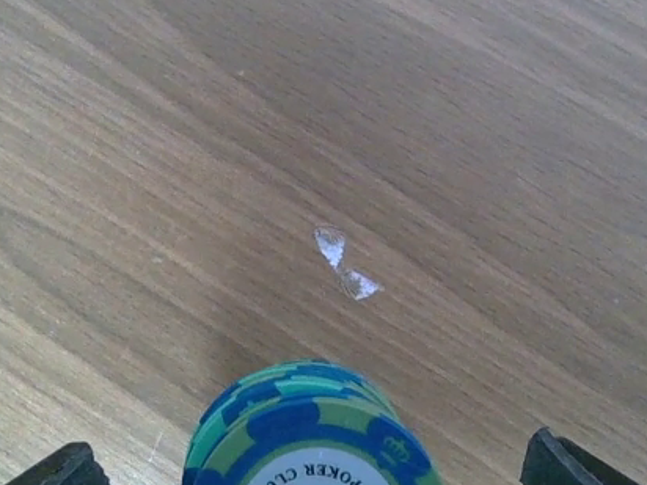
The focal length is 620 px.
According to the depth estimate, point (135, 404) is 12.5 centimeters from the camera.
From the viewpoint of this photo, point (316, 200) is 12.7 centimeters away.
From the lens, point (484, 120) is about 12.8 centimeters away.
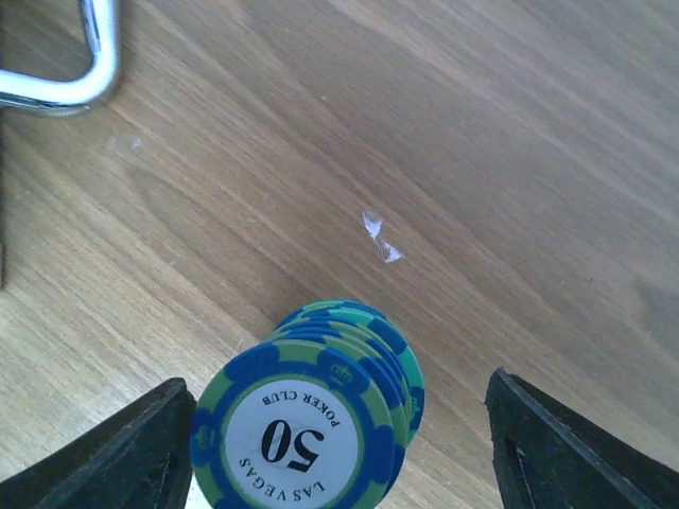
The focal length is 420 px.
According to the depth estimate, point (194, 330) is 12.4 centimeters from the camera.
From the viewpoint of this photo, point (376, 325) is 9.7 centimeters away.
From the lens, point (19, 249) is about 12.6 centimeters away.
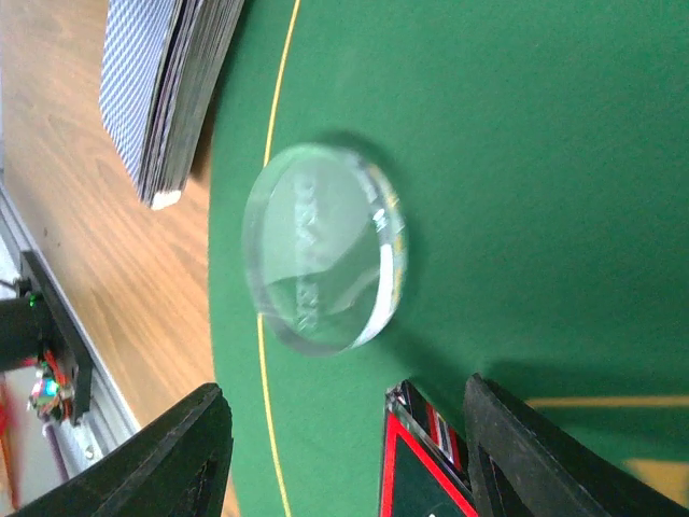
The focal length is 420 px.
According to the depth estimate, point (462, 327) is 9.8 centimeters from the camera.
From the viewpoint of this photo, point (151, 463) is 6.2 centimeters away.
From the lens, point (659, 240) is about 7.1 centimeters away.
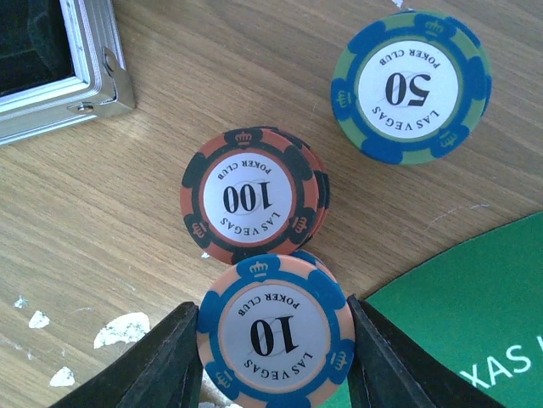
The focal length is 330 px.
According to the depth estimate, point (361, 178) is 13.1 centimeters from the camera.
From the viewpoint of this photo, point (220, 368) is 8.3 centimeters away.
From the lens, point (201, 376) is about 9.2 centimeters away.
